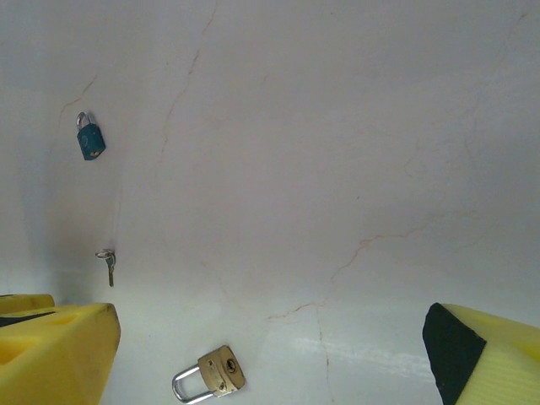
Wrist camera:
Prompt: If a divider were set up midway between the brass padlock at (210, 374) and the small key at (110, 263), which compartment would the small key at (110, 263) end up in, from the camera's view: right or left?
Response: Left.

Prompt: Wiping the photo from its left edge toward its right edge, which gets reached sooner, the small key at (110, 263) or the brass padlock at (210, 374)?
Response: The small key.

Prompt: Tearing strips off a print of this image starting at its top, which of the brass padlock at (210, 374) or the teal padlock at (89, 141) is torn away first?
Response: The teal padlock.

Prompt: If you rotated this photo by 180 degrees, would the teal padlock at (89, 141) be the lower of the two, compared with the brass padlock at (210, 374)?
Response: Yes.

